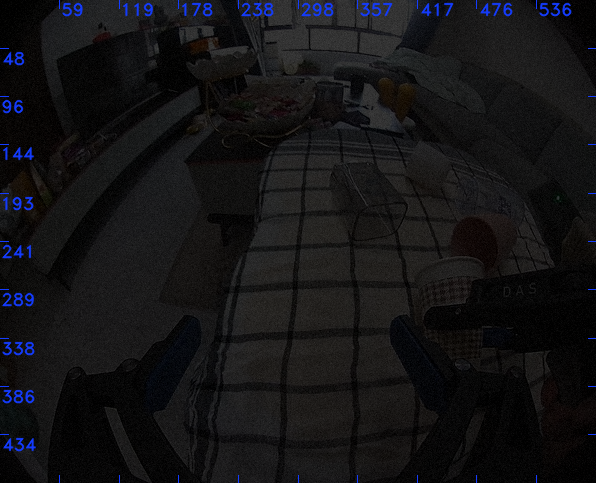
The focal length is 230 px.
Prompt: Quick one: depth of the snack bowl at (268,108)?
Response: Roughly 21.8 inches

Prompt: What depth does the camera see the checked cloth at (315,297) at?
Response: Roughly 8.8 inches

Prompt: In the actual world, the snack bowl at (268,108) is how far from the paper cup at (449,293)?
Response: Roughly 24.8 inches

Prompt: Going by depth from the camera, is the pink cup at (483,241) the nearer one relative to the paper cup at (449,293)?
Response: No

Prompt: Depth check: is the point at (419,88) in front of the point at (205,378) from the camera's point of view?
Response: No

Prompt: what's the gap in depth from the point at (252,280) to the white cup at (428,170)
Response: Roughly 2.4 inches

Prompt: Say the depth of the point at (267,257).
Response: Roughly 9.9 inches

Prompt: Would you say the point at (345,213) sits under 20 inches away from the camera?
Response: Yes

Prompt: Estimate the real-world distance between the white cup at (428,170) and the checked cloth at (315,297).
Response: Roughly 10.4 inches

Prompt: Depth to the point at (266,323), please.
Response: Roughly 8.2 inches

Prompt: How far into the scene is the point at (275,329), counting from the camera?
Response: Roughly 8.0 inches

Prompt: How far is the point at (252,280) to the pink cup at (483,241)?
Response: Roughly 11.1 inches

